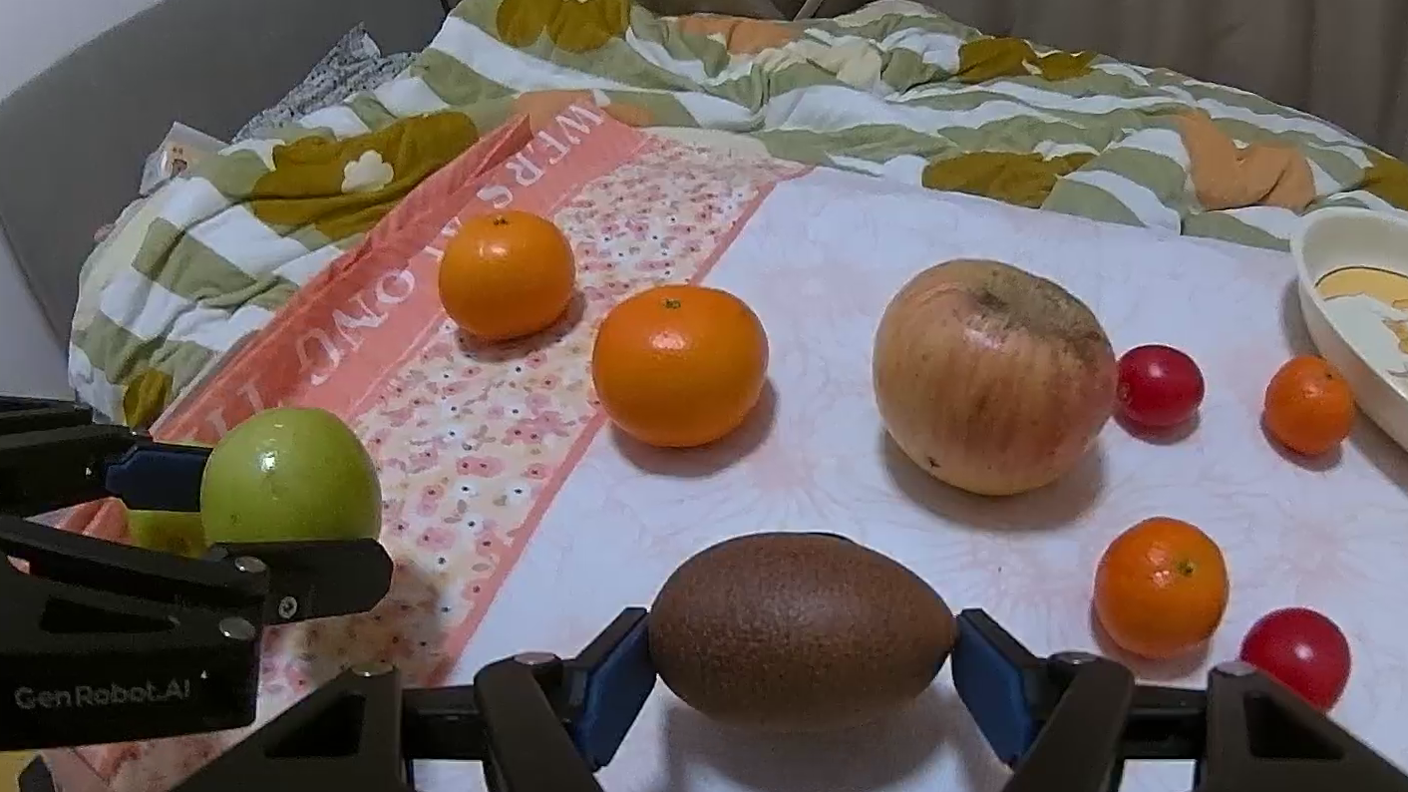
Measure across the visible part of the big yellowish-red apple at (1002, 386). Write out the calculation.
Physical size ~ 7.0 cm
Opposite edges: (888, 303), (1088, 448)
Apparent size = sqrt((1088 - 888)**2 + (448 - 303)**2) = 247 px
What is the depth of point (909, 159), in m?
0.77
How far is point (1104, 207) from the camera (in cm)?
62.3
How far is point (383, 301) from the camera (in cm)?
32.3
